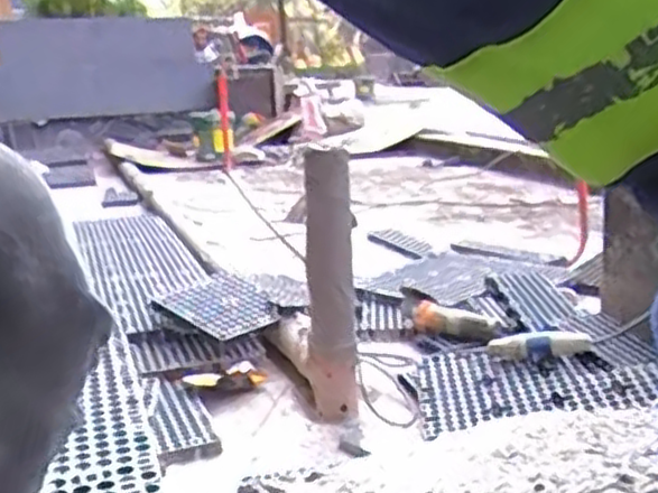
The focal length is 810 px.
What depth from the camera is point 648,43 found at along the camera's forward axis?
0.164 meters

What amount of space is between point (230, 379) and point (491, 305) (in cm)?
79.4

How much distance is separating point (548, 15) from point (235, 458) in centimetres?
158.7

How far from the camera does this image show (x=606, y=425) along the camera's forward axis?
34.1 centimetres

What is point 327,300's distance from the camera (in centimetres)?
170.6

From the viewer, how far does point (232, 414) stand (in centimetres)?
177.3

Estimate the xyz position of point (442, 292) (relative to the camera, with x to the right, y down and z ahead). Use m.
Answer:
(0.353, 0.145, 2.509)

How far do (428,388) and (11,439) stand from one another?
159.1 centimetres

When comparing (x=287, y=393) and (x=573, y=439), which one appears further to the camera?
(x=287, y=393)

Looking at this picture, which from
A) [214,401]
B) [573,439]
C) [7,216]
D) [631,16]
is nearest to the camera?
[631,16]

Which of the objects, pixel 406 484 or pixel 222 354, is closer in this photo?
pixel 406 484

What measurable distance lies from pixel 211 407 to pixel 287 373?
224 mm

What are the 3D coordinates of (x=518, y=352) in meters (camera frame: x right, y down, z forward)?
(0.403, 0.226, 1.706)

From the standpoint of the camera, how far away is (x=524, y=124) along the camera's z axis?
201 millimetres

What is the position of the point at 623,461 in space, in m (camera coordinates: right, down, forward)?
(0.115, 0.084, 0.312)

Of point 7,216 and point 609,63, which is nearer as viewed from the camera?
point 609,63

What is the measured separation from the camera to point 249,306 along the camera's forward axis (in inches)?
84.23

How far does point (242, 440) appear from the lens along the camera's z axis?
5.615 feet

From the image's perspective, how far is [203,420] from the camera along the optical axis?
1.671 m

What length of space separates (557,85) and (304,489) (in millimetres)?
191

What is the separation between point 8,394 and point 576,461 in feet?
0.684

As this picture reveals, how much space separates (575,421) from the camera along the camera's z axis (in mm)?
347

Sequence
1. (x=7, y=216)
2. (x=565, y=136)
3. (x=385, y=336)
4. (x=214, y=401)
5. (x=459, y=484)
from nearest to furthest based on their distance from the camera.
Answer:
(x=565, y=136) < (x=7, y=216) < (x=459, y=484) < (x=214, y=401) < (x=385, y=336)
